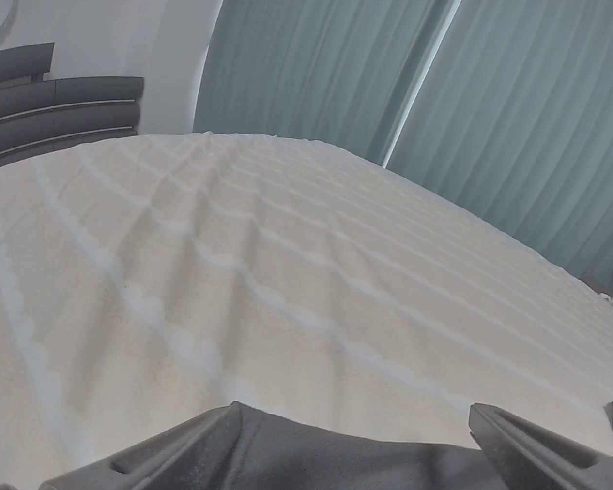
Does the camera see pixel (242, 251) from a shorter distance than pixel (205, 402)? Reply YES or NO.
NO.
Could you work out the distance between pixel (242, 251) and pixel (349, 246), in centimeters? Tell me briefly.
Close to 13.1 cm.
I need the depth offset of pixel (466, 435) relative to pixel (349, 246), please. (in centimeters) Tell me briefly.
Approximately -18.8 cm.
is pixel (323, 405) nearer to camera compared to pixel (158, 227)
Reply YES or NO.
YES.
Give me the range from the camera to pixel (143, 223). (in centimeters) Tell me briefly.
Depth: 22.9 cm.
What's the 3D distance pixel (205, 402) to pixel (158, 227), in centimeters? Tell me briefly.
roughly 17.9 cm
